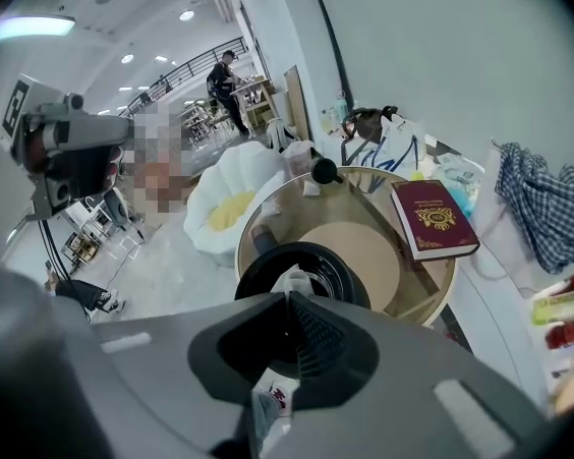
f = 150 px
Distance of the surface at x=328, y=145 from the lens? A rough figure will do.
1134 mm
Distance of the surface at x=232, y=105 from the lens? A rough figure will do.
2163 mm
Distance of the surface at x=411, y=164 from the lens? A rough figure will do.
472 mm
Distance of the surface at x=422, y=202 from the lens? A rough figure will do.
297 mm
Distance of the surface at x=308, y=103 from the lens? A rough figure will do.
1130 mm
Distance of the surface at x=220, y=108 from the lens? A rough figure will do.
2184 mm
